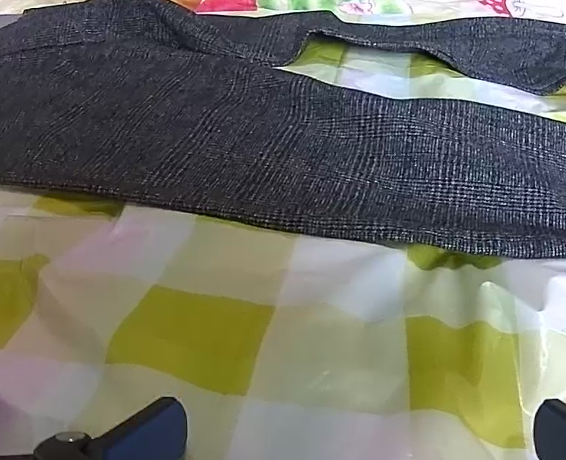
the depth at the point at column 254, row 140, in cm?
Looks like 34.3 centimeters.
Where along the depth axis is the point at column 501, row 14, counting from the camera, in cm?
Its depth is about 61.5 centimeters.
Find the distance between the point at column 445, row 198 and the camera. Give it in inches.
I'd say 11.8 inches.
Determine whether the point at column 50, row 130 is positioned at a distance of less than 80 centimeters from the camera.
yes
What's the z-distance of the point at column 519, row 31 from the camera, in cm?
Roughly 50.5 centimeters from the viewpoint.
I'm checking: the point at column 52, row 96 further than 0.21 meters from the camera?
yes
